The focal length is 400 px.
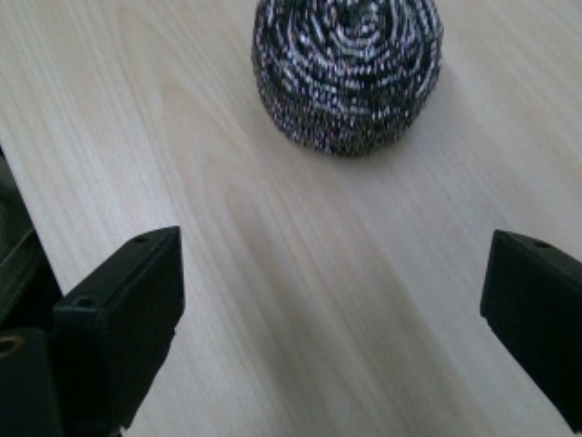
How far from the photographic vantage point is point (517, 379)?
0.416 ft

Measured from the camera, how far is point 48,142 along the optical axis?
0.155 meters

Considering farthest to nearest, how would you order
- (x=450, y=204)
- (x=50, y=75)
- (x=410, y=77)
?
(x=50, y=75) > (x=450, y=204) > (x=410, y=77)

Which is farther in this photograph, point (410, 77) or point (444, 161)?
point (444, 161)

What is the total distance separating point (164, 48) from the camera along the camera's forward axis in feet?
0.529

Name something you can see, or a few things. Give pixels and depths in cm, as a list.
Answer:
- scrubber (348, 70): 11.4 cm

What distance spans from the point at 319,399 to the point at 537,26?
0.534 feet

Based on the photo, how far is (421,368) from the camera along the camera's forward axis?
0.130m

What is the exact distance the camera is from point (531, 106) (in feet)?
0.480

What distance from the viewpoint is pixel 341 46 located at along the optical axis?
114mm

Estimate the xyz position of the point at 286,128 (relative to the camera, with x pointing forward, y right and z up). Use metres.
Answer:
(0.136, -0.002, 0.031)

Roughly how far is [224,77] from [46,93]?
73mm

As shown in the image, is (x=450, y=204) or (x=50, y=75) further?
(x=50, y=75)

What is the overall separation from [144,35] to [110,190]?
6.7cm

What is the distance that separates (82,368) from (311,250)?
8.8 cm

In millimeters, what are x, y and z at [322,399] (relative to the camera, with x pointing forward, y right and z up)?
(130, 10, -60)

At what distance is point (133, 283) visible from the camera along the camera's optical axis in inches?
2.75

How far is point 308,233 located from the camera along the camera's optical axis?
0.464 ft
